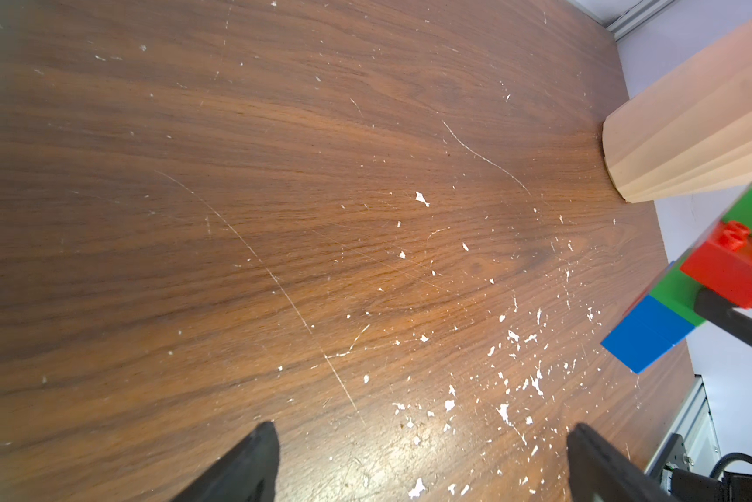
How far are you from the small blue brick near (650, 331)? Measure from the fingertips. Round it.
It measures 20 centimeters.
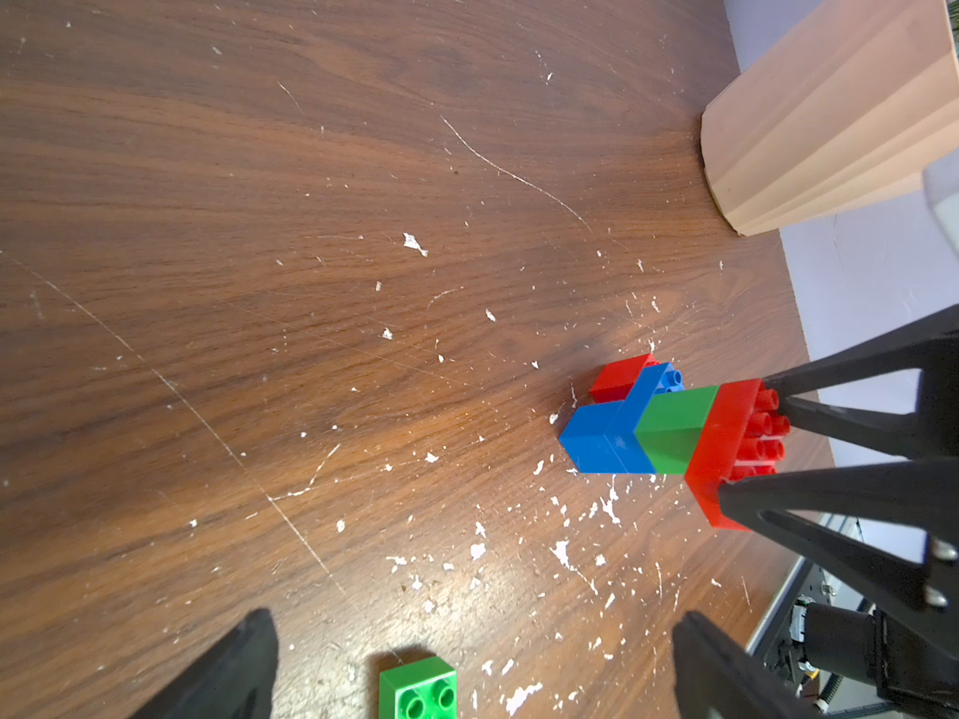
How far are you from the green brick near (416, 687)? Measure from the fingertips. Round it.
It measures 12 centimeters.
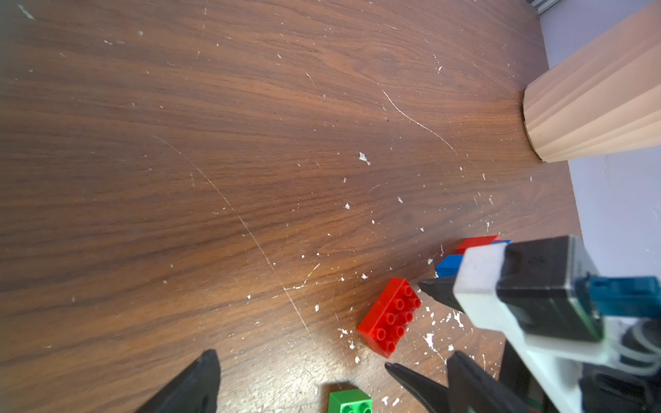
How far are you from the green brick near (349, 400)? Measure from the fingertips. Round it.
It measures 13 centimeters.
